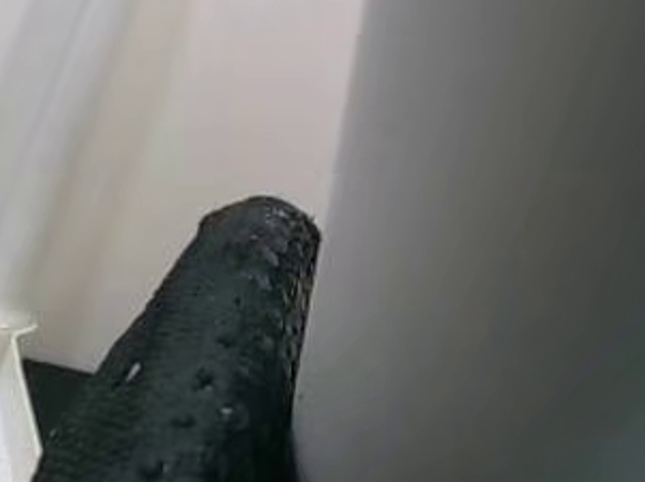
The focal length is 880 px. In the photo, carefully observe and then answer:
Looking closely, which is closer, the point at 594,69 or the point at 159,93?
the point at 594,69

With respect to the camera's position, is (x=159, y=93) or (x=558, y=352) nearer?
(x=558, y=352)

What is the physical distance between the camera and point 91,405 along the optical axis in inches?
2.62

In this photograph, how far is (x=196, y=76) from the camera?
2.249 feet

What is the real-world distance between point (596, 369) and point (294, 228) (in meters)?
0.043

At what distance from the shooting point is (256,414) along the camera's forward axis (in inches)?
2.57

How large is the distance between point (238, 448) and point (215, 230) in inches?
1.26

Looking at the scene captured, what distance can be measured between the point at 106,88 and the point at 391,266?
63.8cm

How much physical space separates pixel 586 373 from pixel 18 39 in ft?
2.086

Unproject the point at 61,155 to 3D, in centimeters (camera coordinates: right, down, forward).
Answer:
(-19.4, -6.5, 66.7)

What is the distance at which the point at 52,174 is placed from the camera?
670mm

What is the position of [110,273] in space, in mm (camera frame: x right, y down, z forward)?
(-167, 24, 718)

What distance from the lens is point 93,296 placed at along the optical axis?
719 millimetres

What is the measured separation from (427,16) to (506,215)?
1.2cm

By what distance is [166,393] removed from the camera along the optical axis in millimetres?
64

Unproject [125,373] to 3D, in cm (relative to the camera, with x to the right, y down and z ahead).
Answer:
(-1.4, 1.0, 6.7)

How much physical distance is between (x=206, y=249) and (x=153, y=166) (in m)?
0.629

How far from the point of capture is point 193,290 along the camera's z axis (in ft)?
0.250

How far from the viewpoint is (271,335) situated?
0.238 feet

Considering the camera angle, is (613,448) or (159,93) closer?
(613,448)

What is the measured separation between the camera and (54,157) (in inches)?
26.22
